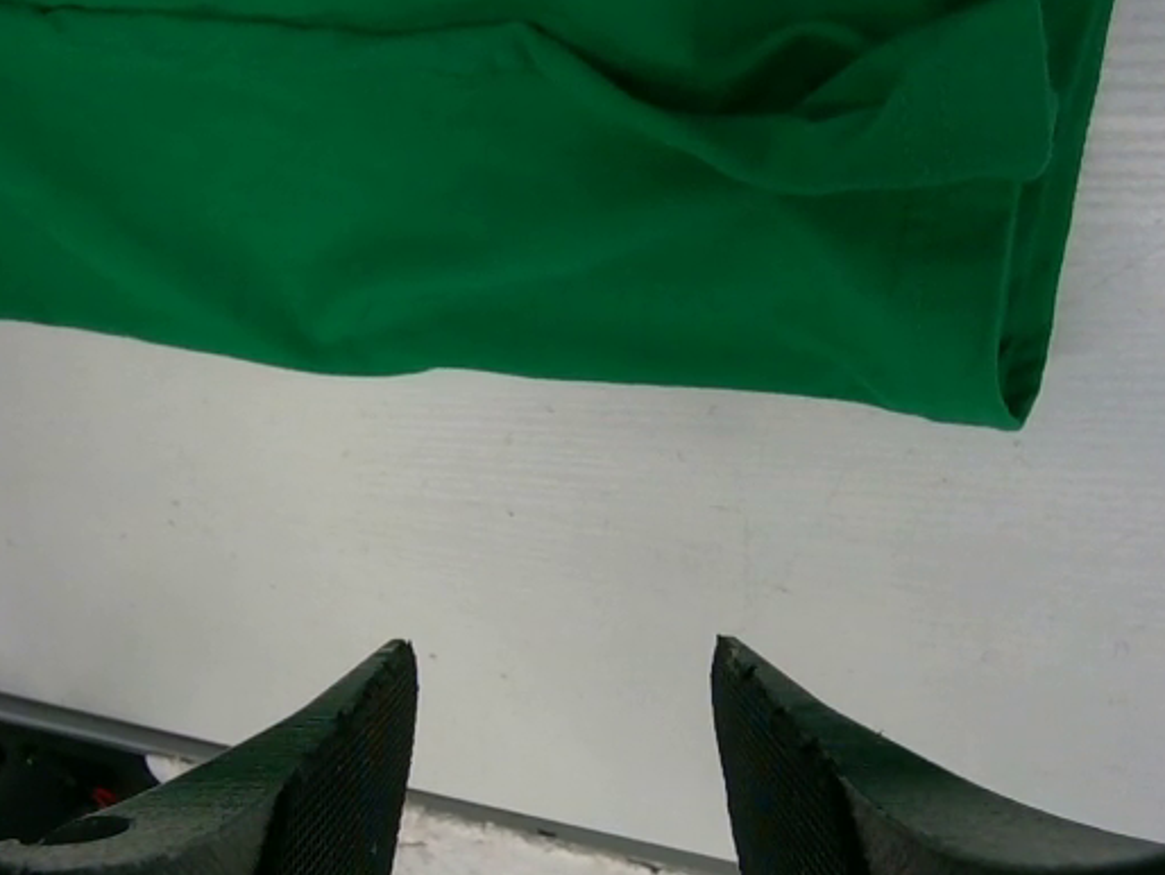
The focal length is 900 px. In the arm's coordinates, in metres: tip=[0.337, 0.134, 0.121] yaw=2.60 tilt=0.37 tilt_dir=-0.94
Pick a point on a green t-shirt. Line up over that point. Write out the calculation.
Green t-shirt: at (774, 177)
Going straight down, the gripper lands at: (713, 322)
Gap right in the picture ≈ 0.013 m
Gap up in the picture ≈ 0.048 m
Picture right, in the arm's axes = (cos(yaw), sin(yaw)) = (cos(2.60), sin(2.60)) = (-0.857, 0.516)
Picture up, in the arm's axes = (-sin(yaw), cos(yaw)) = (-0.516, -0.857)
Move = gap right × picture right + gap up × picture up = 0.013 × (-0.857, 0.516) + 0.048 × (-0.516, -0.857) = (-0.036, -0.034) m
Goal = tip + move = (0.337, 0.134) + (-0.036, -0.034) = (0.301, 0.100) m
Distance to move = √((-0.036)² + (-0.034)²) = 0.050 m
Already lined up (within 0.02 m)? 0.050 ≥ 0.02, so no
